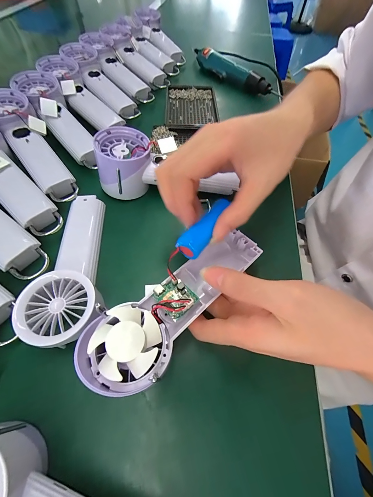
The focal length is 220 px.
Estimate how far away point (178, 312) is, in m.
0.17
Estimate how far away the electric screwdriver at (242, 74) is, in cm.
47.6
